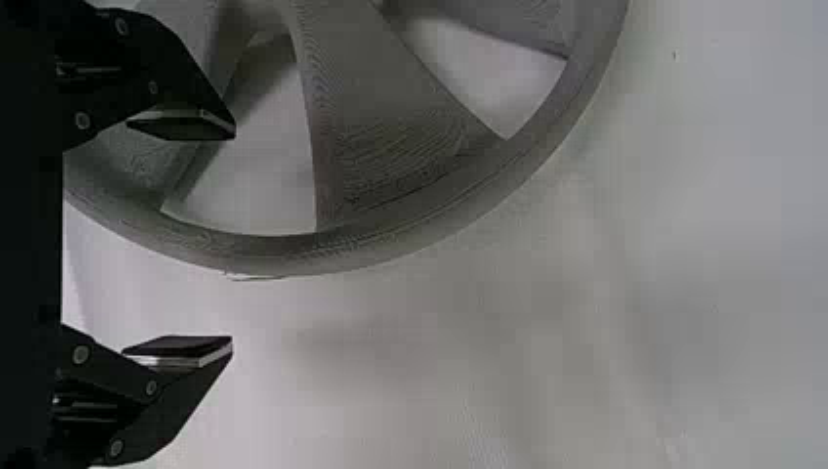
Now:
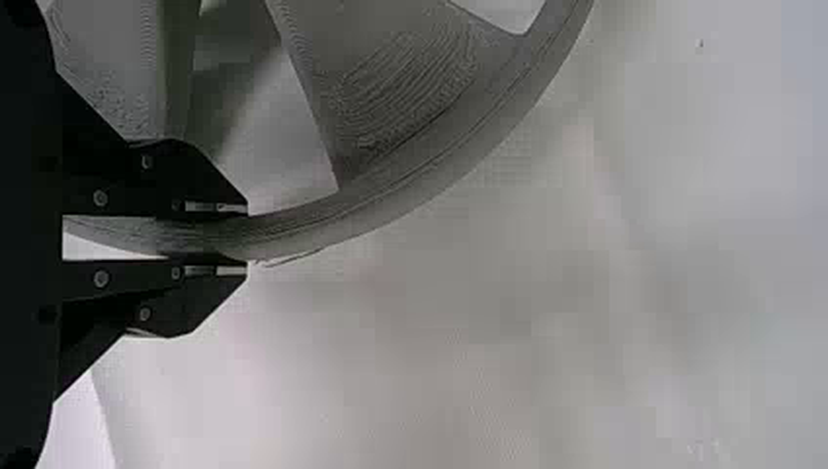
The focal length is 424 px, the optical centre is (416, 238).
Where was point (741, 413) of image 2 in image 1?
[709, 407]
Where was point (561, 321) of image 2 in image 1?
[536, 313]
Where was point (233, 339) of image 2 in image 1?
[224, 322]
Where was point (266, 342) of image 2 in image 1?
[255, 327]
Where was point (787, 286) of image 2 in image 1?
[755, 285]
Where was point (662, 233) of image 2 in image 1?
[635, 231]
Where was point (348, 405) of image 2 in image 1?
[330, 389]
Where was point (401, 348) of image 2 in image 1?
[382, 336]
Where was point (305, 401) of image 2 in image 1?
[290, 384]
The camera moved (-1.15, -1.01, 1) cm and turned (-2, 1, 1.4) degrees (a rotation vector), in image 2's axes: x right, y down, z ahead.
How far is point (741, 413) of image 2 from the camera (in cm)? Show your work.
Match in image 1: (709, 407)
Lens distortion: small
Without the rotation = (709, 407) rotated by (2, -1, -1.4) degrees = (698, 381)
Disparity in x = 698 - 741 = -43 px
Pixels from centre = 698 - 416 = 282 px
Depth = (focal length * move right - pixels from centre * move ahead) / disparity = (424 * (-1.15) - 282 * 1) / (-43) = (-487.6 - 282) / (-43) = -769.6 / (-43) = 17.9 cm
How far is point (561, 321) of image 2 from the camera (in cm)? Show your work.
Match in image 1: (536, 313)
Lens distortion: small
Without the rotation = (536, 313) rotated by (2, -1, -1.4) degrees = (529, 295)
Disparity in x = 529 - 561 = -32 px
Pixels from centre = 529 - 416 = 113 px
Depth = (focal length * move right - pixels from centre * move ahead) / disparity = (424 * (-1.15) - 113 * 1) / (-32) = (-487.6 - 113) / (-32) = -600.6 / (-32) = 18.8 cm
